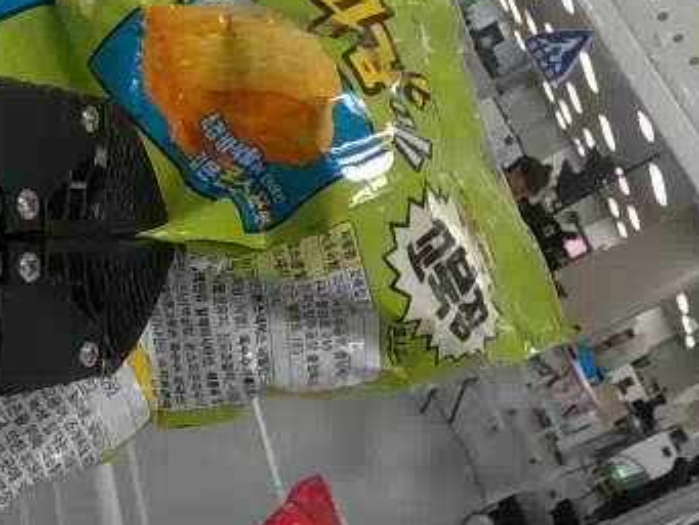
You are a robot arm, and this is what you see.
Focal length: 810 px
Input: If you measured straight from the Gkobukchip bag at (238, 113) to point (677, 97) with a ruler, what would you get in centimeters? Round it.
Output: 28
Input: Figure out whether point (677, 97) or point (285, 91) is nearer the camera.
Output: point (285, 91)
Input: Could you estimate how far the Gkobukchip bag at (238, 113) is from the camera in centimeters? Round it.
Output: 17
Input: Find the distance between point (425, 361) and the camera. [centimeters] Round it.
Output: 19
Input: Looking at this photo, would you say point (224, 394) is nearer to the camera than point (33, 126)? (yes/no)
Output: No
